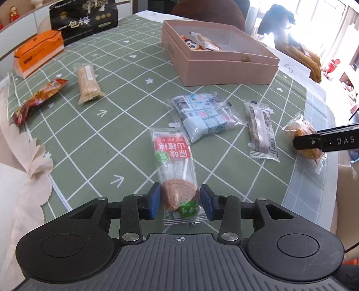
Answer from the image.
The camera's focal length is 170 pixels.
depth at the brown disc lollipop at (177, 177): 5.8 inches
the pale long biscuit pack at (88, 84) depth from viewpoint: 8.8 inches
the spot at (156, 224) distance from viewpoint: 5.7 inches
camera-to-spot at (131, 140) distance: 7.9 inches
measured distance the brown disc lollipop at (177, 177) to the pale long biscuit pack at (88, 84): 8.1 inches
